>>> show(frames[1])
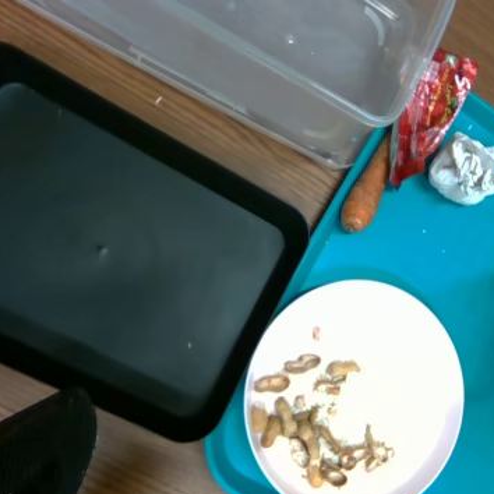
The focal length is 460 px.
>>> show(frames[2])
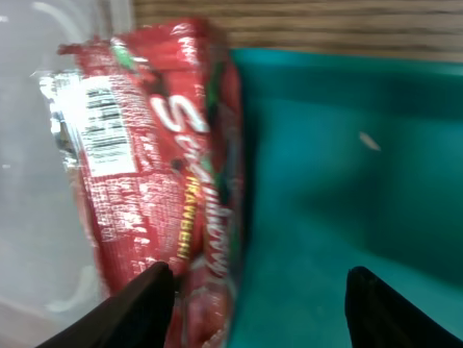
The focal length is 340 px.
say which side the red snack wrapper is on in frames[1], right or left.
Right.

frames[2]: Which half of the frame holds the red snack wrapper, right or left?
Left.

